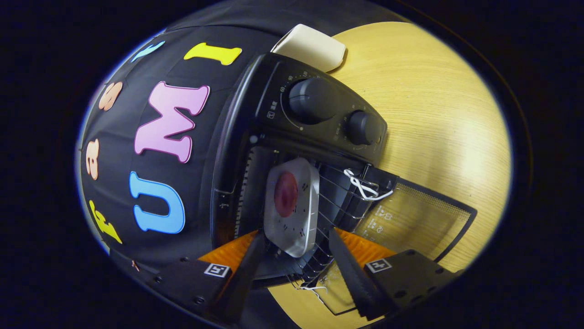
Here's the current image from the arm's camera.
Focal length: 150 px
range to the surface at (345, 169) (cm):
16
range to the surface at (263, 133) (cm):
10
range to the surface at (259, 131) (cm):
9
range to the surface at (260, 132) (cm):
9
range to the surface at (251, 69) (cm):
7
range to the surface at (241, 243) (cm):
11
